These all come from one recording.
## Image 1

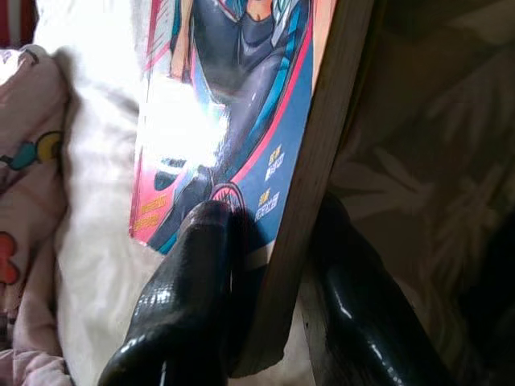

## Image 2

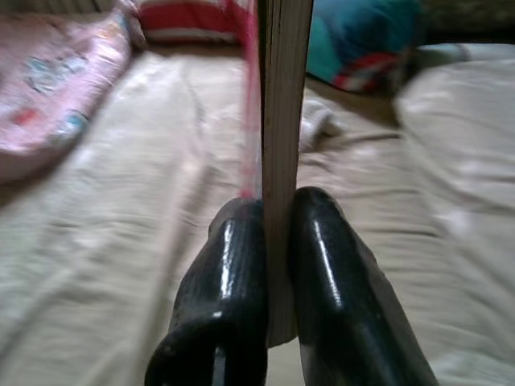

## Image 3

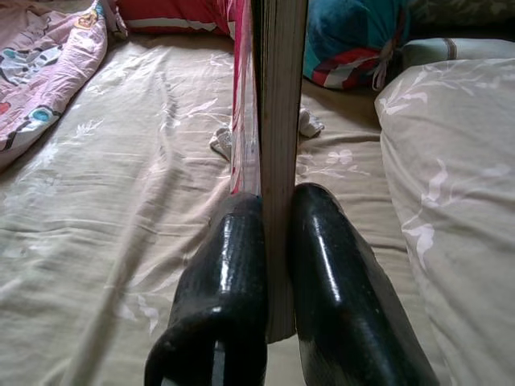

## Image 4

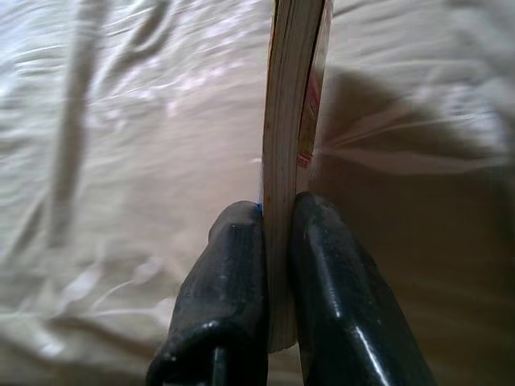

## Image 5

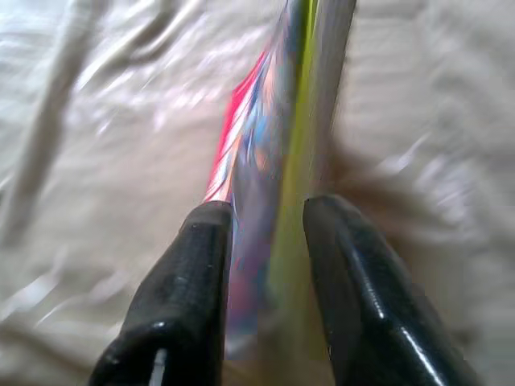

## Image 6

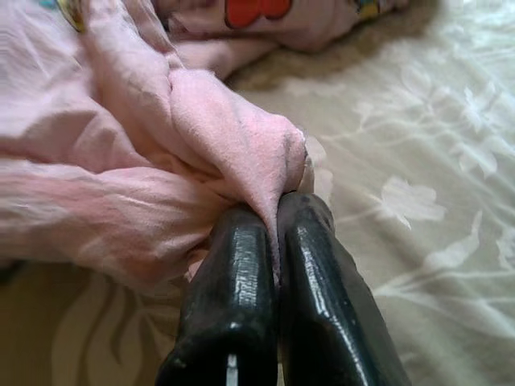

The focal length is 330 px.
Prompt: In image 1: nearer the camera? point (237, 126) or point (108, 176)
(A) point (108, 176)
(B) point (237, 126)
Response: (B) point (237, 126)

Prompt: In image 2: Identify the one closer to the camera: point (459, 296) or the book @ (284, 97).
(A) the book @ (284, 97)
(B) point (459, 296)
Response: (A) the book @ (284, 97)

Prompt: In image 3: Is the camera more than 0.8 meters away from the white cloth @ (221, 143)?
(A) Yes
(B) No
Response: (B) No

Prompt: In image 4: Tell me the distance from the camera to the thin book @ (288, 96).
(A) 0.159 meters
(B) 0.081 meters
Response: (B) 0.081 meters

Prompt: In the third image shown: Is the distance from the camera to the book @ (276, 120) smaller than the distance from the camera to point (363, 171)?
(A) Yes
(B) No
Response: (A) Yes

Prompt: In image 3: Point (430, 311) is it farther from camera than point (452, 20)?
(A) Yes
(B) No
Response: (B) No

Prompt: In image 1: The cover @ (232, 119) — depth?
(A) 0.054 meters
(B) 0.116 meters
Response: (B) 0.116 meters

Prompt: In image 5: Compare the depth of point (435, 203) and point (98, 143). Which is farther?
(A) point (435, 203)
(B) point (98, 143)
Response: (B) point (98, 143)

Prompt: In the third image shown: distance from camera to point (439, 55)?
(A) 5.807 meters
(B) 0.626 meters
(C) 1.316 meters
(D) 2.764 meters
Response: (B) 0.626 meters

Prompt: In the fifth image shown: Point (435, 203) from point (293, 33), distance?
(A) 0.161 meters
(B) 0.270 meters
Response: (A) 0.161 meters

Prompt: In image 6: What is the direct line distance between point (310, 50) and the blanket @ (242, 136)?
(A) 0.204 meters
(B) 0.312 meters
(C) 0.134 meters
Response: (B) 0.312 meters

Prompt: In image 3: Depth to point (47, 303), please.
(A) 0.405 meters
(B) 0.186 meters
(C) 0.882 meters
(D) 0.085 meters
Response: (A) 0.405 meters

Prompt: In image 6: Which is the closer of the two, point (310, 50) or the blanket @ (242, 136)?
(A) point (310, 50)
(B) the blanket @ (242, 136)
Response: (B) the blanket @ (242, 136)

